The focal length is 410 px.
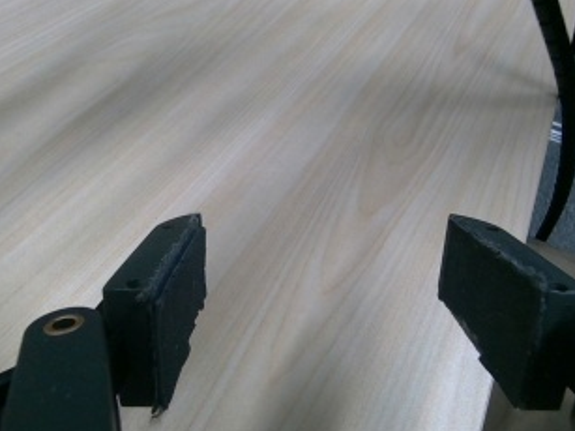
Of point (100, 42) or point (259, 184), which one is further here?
point (100, 42)

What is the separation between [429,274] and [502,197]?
0.203ft

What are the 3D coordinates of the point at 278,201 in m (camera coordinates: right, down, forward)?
(-0.004, -0.006, 0.189)

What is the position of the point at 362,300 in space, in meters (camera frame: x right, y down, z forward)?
(0.030, 0.034, 0.162)

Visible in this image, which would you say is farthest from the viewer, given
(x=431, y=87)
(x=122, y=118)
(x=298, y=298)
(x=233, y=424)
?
(x=431, y=87)

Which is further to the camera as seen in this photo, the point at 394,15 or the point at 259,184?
the point at 394,15

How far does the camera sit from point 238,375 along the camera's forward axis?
0.14 m

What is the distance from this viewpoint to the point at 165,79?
237 millimetres

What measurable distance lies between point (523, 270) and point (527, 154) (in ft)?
0.56

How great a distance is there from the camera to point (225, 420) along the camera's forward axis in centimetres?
13.4

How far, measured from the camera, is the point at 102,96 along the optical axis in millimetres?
226

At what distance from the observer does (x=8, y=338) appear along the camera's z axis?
0.481ft

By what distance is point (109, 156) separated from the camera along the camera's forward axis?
0.20 m

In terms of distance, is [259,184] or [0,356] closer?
[0,356]

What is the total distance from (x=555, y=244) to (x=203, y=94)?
3.079ft

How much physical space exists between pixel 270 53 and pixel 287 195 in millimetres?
115

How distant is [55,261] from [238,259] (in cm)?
7.5

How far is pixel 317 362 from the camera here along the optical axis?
14.7 centimetres

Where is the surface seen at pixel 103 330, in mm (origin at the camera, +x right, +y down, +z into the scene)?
(-30, 19, 67)

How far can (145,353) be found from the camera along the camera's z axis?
0.230ft

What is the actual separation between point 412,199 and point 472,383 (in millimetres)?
84

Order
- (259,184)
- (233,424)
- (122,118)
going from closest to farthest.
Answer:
(233,424), (259,184), (122,118)

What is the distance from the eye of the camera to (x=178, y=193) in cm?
18.9
